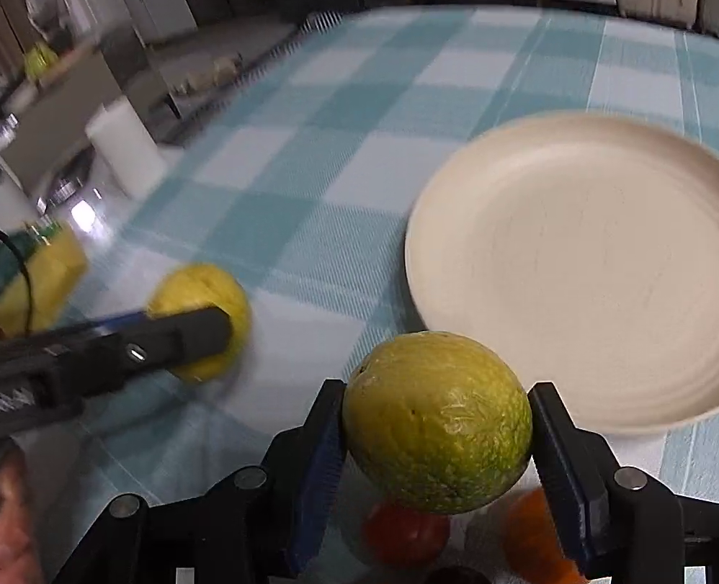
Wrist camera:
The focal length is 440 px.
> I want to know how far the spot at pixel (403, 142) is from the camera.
13.2 in
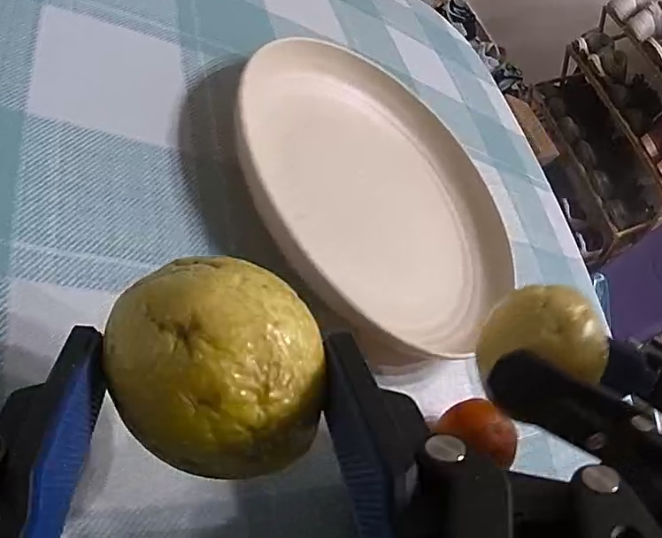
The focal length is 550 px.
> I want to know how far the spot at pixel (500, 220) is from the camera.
15.0 in
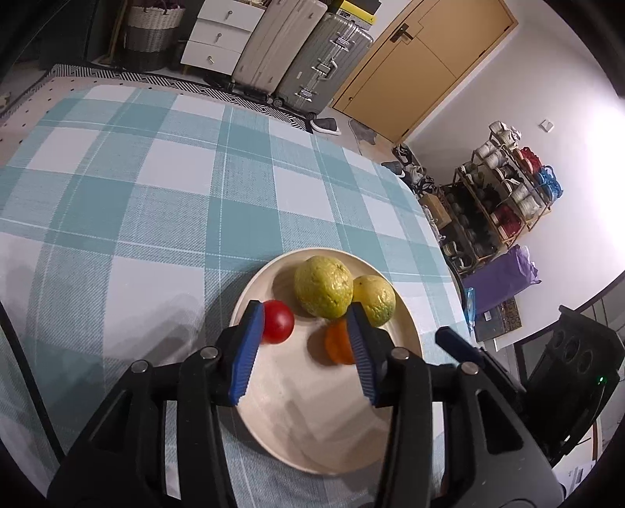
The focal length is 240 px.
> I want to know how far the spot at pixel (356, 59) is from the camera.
46.5 in
